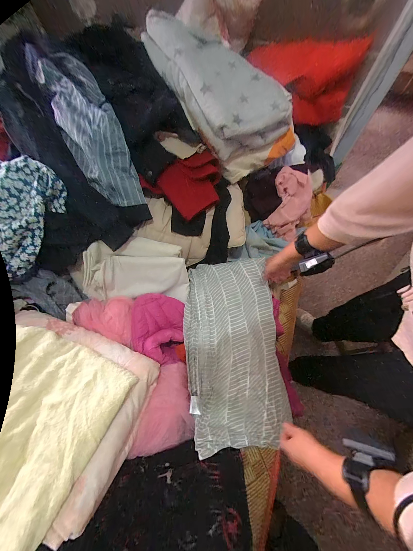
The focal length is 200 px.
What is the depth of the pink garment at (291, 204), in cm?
71.5
